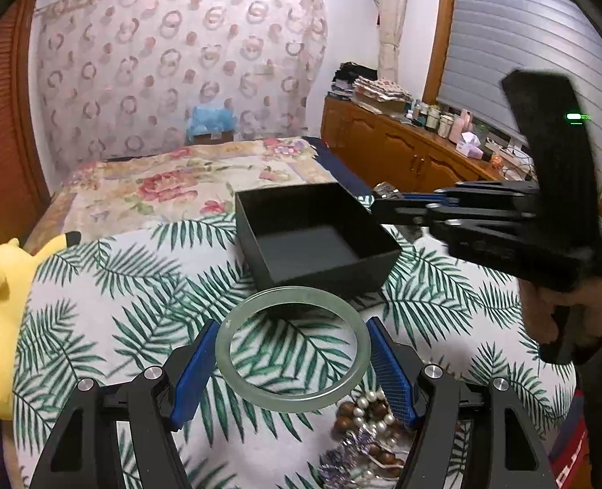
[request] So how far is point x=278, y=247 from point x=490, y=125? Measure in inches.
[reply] 68.8 in
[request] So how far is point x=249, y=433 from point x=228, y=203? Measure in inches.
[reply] 31.7 in
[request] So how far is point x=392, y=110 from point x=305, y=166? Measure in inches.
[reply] 35.9 in
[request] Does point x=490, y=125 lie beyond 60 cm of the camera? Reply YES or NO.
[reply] YES
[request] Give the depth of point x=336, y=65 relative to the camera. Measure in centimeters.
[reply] 180.0 cm
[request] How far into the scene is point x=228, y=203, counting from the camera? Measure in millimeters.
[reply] 861 mm
